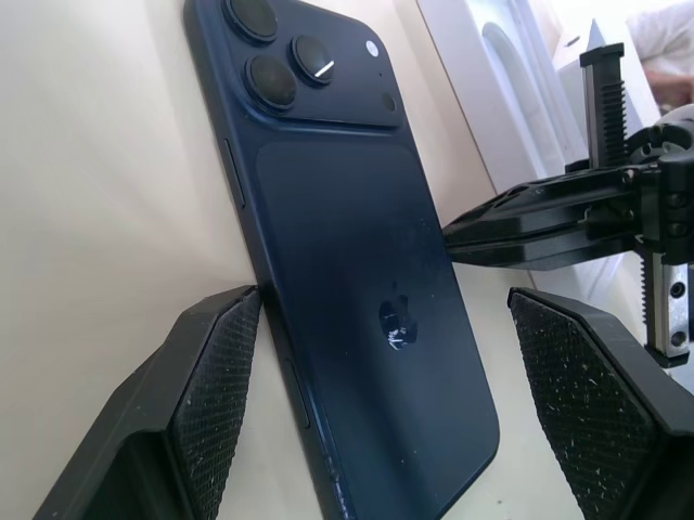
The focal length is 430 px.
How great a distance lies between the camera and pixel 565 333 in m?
0.08

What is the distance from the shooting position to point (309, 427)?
0.323 feet

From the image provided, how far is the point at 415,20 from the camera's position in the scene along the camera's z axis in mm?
196

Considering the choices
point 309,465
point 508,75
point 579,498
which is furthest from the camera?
point 508,75

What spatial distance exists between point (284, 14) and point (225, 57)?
29 millimetres

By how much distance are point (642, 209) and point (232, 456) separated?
14.3 cm

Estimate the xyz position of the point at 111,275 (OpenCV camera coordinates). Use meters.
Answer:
(-0.047, 0.003, 0.084)

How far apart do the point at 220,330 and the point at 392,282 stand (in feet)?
0.20

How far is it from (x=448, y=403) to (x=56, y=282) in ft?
0.35

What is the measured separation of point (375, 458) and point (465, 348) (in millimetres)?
57

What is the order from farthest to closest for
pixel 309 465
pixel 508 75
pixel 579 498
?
pixel 508 75 → pixel 309 465 → pixel 579 498

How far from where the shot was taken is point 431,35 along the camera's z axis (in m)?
0.20

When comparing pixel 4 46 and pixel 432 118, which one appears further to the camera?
pixel 432 118

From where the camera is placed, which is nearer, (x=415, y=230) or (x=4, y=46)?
(x=4, y=46)

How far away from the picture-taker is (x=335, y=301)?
108mm

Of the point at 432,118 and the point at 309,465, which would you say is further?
the point at 432,118

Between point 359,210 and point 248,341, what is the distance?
5.0cm

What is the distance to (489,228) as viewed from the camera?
144 millimetres

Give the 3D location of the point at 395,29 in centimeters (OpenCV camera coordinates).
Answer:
(2.0, -9.9, 18.0)

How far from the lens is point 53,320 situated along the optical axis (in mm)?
76

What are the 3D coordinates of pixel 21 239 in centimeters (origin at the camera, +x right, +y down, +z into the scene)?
(-5.9, -0.4, 7.5)

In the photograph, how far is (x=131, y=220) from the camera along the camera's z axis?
8.9 cm

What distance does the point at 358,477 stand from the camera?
99 mm
